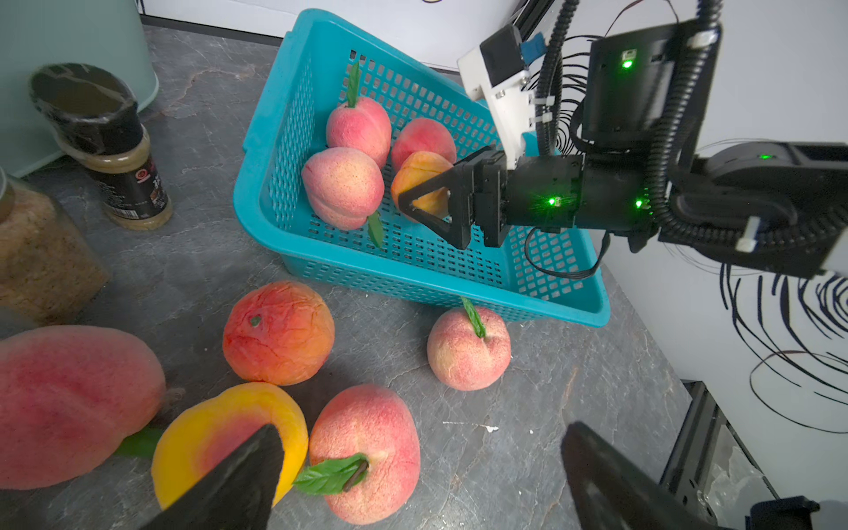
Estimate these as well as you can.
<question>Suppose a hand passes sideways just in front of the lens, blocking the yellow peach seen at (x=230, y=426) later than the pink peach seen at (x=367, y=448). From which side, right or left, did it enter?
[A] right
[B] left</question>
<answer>[A]</answer>
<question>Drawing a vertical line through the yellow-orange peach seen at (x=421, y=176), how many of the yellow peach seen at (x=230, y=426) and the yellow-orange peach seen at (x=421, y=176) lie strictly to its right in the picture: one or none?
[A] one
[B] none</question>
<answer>[B]</answer>
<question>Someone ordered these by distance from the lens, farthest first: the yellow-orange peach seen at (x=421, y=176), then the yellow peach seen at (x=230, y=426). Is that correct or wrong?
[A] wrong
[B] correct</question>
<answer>[B]</answer>
